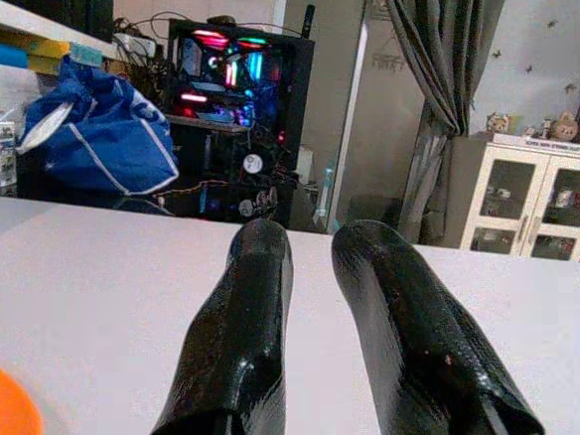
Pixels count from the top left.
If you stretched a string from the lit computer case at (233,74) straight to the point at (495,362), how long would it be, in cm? 123.8 cm
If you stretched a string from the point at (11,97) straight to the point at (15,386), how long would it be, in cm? 70.6 cm
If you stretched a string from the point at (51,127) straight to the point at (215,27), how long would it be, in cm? 55.9 cm
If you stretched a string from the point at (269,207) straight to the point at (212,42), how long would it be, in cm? 60.5 cm
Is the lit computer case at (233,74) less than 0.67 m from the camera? no
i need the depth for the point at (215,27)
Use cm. 108.1 cm
